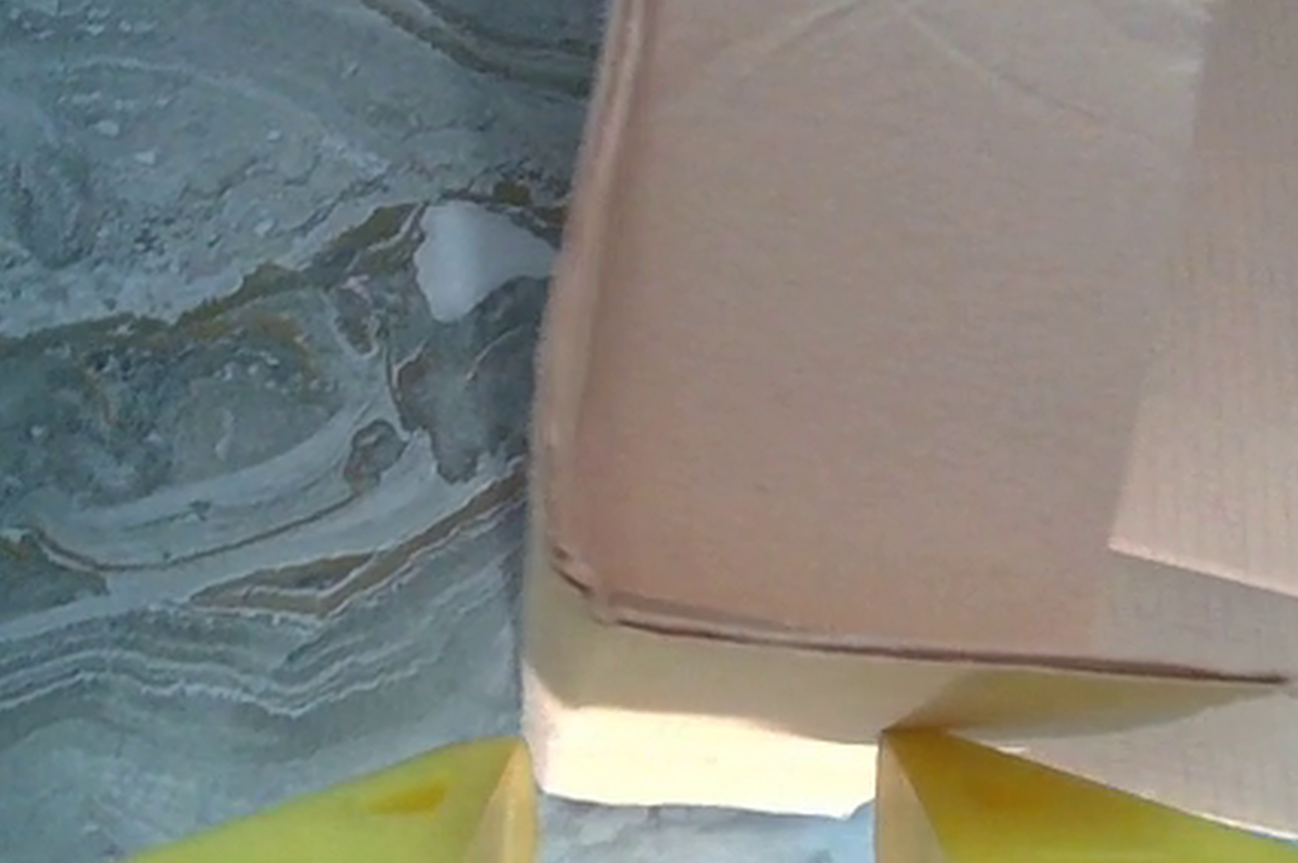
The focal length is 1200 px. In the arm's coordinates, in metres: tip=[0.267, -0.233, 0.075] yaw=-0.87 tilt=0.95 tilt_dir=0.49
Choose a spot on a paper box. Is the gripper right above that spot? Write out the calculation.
Paper box: at (883, 296)
Spot straight below the gripper: (559, 860)
Gap right in the image ≈ 0.003 m
Gap up in the image ≈ 0.028 m
Image right, in the arm's axes = (cos(yaw), sin(yaw)) = (cos(-0.87), sin(-0.87)) = (0.645, -0.764)
Image up, in the arm's axes = (-sin(yaw), cos(yaw)) = (0.764, 0.645)
Move = gap right · image right + gap up · image up = 0.003 · (0.645, -0.764) + 0.028 · (0.764, 0.645) = (0.023, 0.016) m
Goal = tip + move = (0.267, -0.233) + (0.023, 0.016) = (0.290, -0.217) m
Length of the move = √(0.023² + 0.016²) = 0.028 m
Lined up (within 0.02 m)? 0.028 ≥ 0.02, so no
